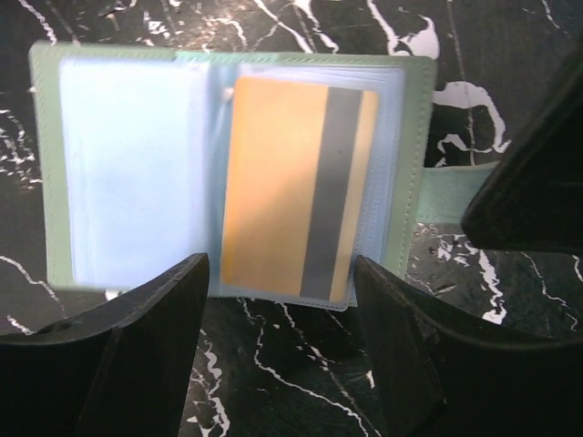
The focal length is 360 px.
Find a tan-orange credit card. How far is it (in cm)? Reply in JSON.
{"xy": [302, 136], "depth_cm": 13.7}
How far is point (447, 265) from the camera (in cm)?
16.4
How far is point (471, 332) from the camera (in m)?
0.071
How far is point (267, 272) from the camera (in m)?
0.149
